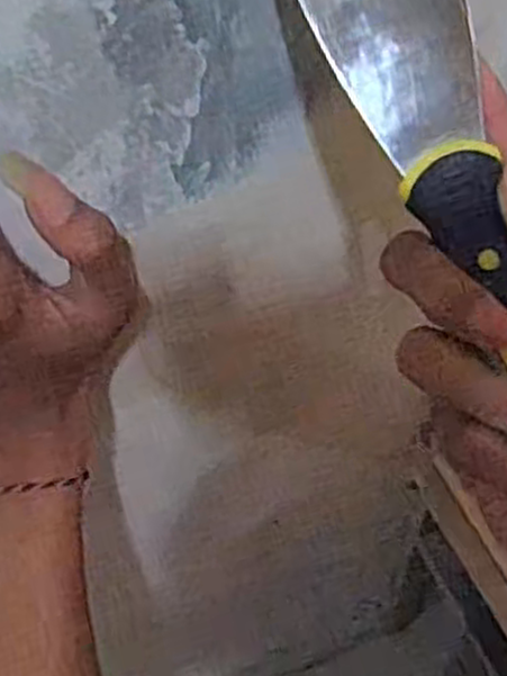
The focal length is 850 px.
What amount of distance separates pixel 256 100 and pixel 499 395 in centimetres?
14.4

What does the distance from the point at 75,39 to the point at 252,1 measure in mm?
59

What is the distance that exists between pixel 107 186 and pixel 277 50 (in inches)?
3.09

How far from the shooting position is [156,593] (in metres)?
1.11

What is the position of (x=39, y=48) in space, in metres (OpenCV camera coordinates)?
(-0.063, -0.086, 0.263)

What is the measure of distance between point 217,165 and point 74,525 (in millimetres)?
161

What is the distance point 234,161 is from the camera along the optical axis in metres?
0.34

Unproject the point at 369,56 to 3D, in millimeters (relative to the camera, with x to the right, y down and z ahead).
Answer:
(34, -82, 253)

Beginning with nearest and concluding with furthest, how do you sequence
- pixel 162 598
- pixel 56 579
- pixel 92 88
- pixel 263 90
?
1. pixel 92 88
2. pixel 263 90
3. pixel 56 579
4. pixel 162 598

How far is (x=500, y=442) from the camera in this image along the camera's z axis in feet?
0.81

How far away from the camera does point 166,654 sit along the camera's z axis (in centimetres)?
110.0

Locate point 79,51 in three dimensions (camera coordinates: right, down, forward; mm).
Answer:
(-53, -87, 269)

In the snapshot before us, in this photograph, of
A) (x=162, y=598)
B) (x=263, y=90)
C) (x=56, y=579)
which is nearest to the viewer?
(x=263, y=90)

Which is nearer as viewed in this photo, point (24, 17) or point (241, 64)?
point (24, 17)

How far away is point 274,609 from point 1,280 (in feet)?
3.03

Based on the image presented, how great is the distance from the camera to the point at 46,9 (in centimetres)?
25.4

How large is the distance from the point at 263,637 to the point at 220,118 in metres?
0.94

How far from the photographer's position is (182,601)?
1109 mm

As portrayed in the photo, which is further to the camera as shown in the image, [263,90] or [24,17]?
[263,90]

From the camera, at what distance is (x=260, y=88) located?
0.31 meters

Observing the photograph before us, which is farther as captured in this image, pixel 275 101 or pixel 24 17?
pixel 275 101

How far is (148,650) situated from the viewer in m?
1.07

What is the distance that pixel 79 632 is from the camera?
37.3 centimetres
